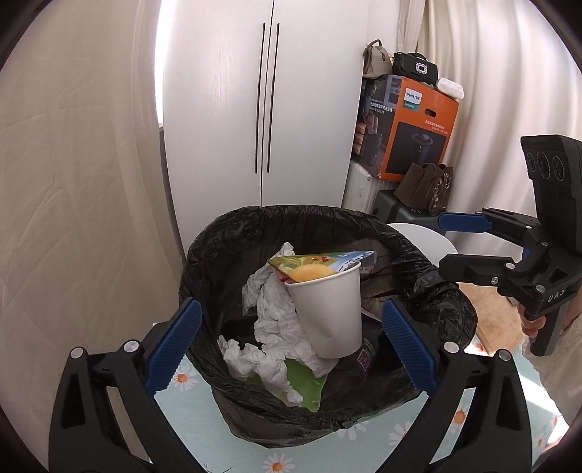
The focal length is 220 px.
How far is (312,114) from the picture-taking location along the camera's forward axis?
3.298ft

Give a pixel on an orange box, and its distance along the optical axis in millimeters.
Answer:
[411,127], 855 millimeters

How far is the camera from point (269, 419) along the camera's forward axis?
88 mm

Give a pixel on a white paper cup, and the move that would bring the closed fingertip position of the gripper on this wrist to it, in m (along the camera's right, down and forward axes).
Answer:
(327, 309), offset (0.036, 0.035, 0.074)

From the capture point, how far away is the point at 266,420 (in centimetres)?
9.1

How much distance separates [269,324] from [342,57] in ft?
3.914

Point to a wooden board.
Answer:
(484,317)

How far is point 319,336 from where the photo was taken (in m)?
0.216

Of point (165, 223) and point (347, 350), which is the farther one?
point (165, 223)

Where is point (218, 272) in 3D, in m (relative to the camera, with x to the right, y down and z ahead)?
(-0.079, 0.039, 0.235)

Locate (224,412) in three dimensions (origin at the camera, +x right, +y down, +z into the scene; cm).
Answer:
(-5.0, 13.3, 12.5)

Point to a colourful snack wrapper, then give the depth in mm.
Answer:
(320, 259), 234 mm

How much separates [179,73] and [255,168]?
642 mm

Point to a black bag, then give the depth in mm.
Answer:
(233, 237), 239 mm

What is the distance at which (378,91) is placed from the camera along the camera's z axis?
0.879 m

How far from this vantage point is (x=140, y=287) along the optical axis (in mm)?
629

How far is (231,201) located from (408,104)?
1.028 m

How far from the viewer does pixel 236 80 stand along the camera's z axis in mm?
826

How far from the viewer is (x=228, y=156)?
104.5cm

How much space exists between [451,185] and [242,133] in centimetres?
113.0

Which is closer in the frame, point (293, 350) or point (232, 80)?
point (293, 350)
